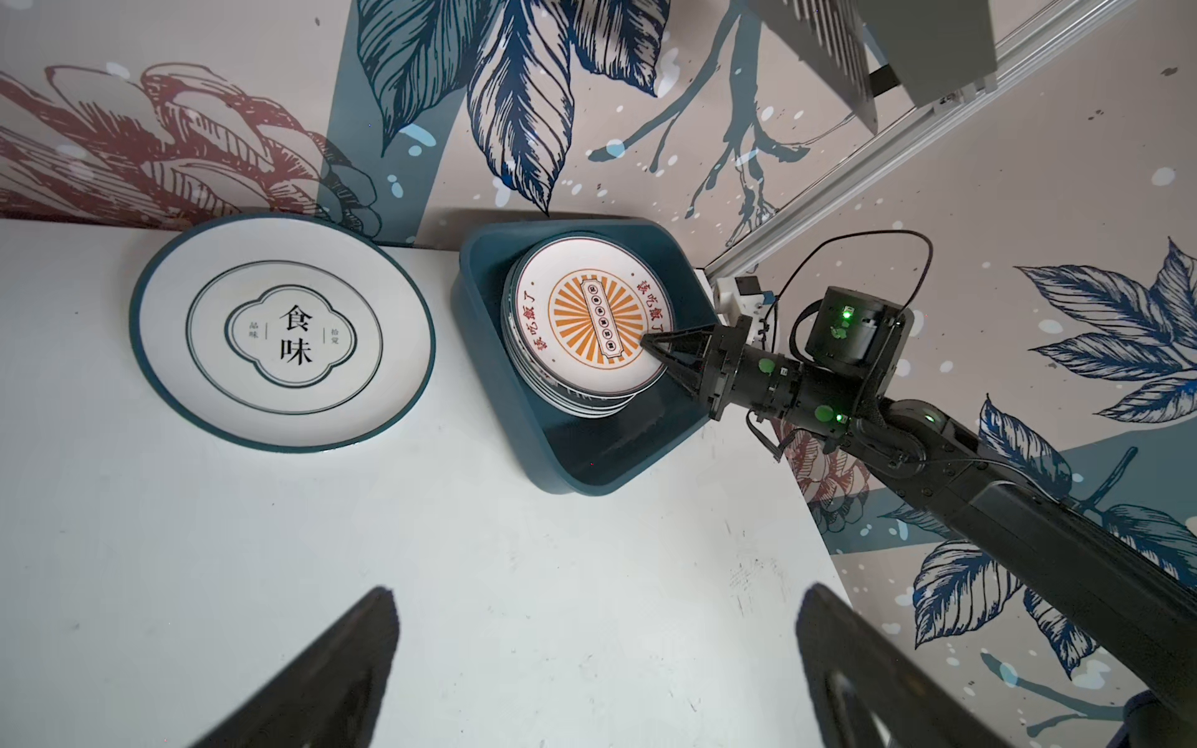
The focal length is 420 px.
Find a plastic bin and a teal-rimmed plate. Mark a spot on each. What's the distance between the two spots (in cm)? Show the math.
Plastic bin: at (583, 455), depth ≈ 43.2 cm
Teal-rimmed plate: at (284, 338), depth ≈ 30.5 cm
Gap across the image ≈ 23.8 cm
Depth gap = 43.2 - 30.5 = 12.7 cm
Distance = √(gap across the image² + depth gap²) = √(23.8² + 12.7²) = 27.0 cm
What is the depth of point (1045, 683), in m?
0.543
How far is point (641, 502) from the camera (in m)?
0.465
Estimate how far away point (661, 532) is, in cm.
46.5
